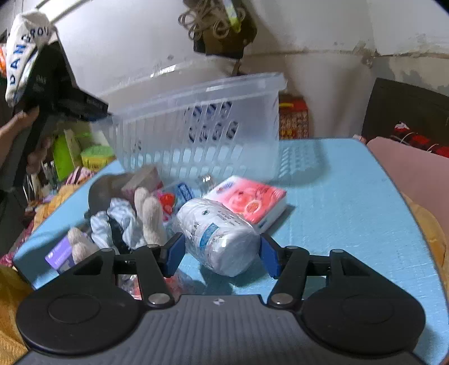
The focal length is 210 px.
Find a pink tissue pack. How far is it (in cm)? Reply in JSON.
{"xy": [250, 202], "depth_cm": 19.6}
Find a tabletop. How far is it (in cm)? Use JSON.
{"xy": [337, 213], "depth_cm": 19.4}
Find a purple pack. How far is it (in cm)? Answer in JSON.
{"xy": [60, 257], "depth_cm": 15.8}
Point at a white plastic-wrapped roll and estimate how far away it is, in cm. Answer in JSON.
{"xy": [222, 236], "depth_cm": 11.9}
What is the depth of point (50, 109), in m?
0.18
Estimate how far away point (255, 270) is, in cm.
16.1
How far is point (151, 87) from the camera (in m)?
1.03
